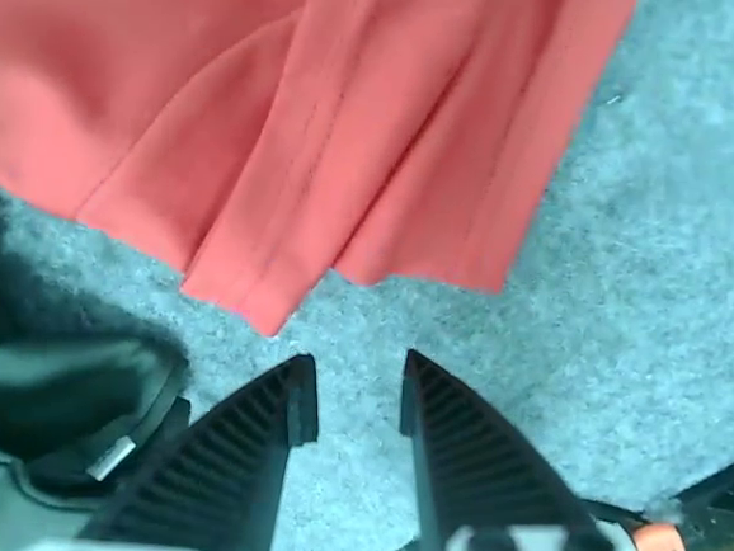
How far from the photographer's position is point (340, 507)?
0.730 ft

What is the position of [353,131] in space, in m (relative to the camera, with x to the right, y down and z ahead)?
(-0.003, -0.037, 0.147)

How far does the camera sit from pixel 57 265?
0.174 metres

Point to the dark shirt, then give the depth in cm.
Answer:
(22, 394), 16.3 cm

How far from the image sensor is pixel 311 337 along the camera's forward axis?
19.1 centimetres

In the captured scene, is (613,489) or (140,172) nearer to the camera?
(140,172)

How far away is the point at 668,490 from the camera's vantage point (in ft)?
0.769

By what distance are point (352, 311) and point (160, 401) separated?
6.6 centimetres

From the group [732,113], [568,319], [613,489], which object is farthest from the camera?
[613,489]

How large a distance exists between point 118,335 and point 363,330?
0.079 meters

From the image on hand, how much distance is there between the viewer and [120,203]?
148 millimetres

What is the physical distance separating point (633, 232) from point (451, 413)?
105 mm

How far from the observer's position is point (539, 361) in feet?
0.660

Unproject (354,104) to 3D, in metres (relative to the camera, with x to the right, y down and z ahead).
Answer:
(-0.003, -0.043, 0.145)

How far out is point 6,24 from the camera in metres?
0.133

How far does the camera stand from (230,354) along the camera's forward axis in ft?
0.627

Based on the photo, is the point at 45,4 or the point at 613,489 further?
the point at 613,489

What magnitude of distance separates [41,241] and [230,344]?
65 mm
